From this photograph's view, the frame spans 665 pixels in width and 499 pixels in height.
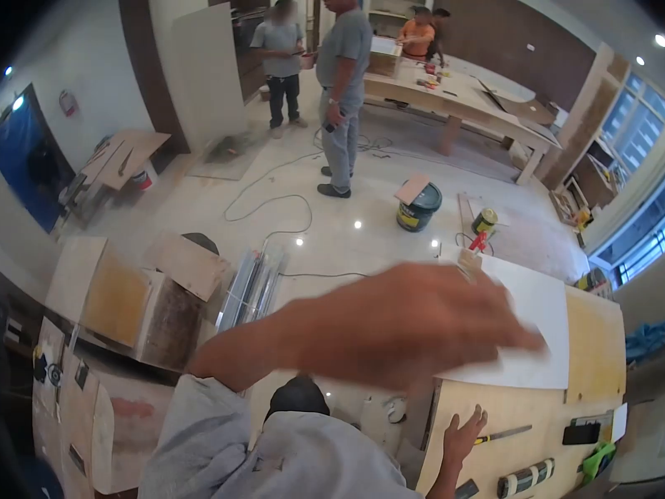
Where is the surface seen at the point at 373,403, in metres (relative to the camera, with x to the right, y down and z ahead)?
(0.222, 0.870, 1.241)

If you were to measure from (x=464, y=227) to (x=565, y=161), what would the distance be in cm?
163.6

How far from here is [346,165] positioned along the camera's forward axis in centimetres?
178.1

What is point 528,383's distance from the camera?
0.565 metres

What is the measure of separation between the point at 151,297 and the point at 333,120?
1.394 m

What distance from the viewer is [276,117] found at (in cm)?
236.9

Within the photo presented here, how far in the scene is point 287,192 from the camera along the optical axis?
2027 mm

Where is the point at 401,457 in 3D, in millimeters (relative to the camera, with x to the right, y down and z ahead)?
(378, 1183, 1053)

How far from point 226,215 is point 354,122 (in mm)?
1148

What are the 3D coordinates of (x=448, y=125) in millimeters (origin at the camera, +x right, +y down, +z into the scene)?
(1098, -1226, 2079)

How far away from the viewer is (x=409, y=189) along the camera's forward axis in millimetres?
1651

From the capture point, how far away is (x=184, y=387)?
232 mm

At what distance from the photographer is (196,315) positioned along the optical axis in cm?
145.1

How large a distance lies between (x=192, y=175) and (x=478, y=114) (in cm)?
269.7

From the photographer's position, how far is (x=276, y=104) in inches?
85.50

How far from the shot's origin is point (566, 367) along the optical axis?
1.823 feet

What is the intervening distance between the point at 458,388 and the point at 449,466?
0.272 m
